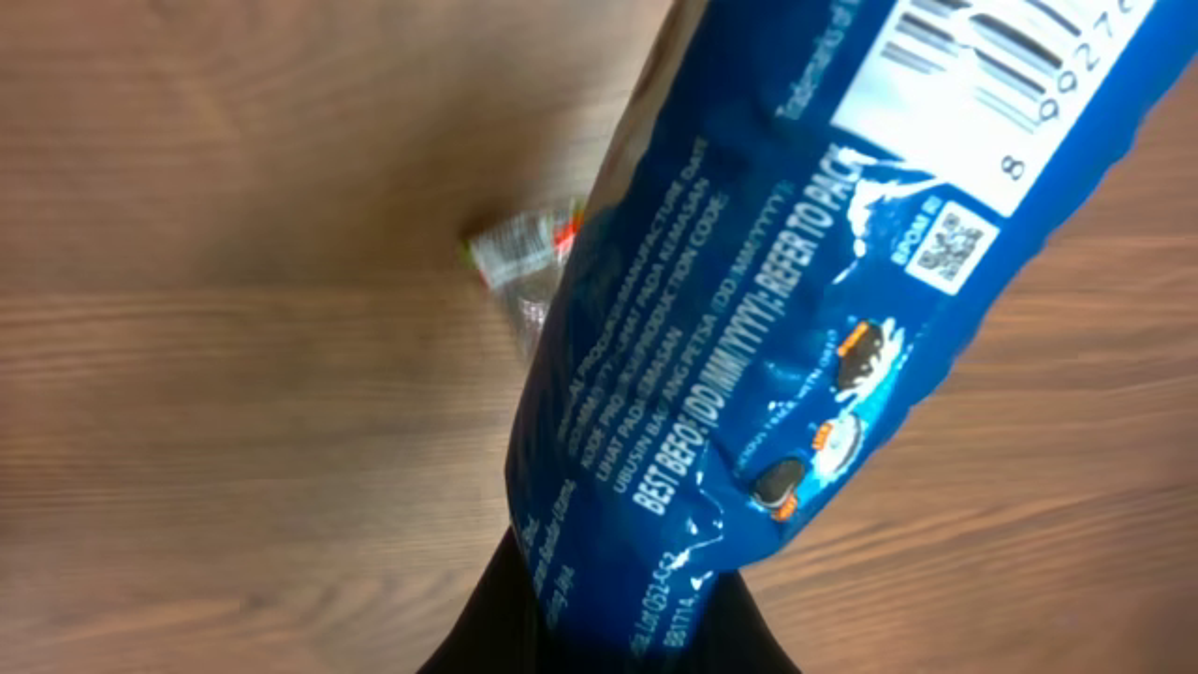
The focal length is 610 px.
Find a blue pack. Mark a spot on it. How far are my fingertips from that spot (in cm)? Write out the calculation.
Where the fingertips would meet: pixel (595, 553), depth ≈ 9.5 cm
Blue pack: pixel (867, 141), depth ≈ 4.9 cm
Forward = object depth − fingertip depth = 4.9 − 9.5 = -4.6 cm
Right of the fingertips ≈ 2.3 cm
Down from the fingertips ≈ -5.0 cm
Total distance = √(forward² + right² + down²) = √((-4.6)² + 2.3² + (-5.0)²) = 7.2 cm
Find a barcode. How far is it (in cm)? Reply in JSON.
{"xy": [955, 246], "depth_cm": 5.2}
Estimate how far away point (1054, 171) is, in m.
0.05
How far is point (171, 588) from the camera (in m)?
0.31
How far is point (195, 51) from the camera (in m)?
0.25
